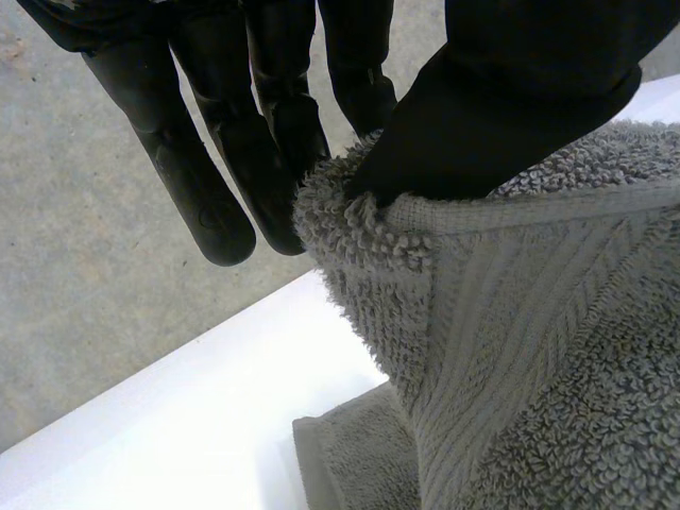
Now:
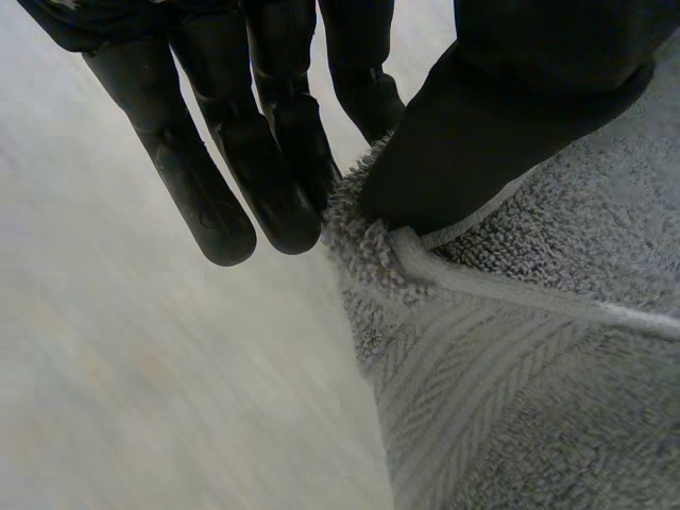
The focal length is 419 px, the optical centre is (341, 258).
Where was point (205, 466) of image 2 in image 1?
[87, 174]
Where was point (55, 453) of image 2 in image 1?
out of view
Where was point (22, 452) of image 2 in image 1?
out of view
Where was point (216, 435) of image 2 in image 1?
[98, 146]
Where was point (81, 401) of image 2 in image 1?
out of view
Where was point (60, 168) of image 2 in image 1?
out of view
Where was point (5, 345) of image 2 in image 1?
out of view
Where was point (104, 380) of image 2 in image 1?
out of view
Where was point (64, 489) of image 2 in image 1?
out of view
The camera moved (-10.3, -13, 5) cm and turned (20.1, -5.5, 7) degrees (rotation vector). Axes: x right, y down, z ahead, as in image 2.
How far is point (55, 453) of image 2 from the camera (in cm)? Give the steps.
Same point in image 1: out of view, so can't triangulate
Depth ≈ 46.1 cm
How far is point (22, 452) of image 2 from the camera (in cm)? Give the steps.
Same point in image 1: out of view, so can't triangulate
Depth ≈ 45.4 cm
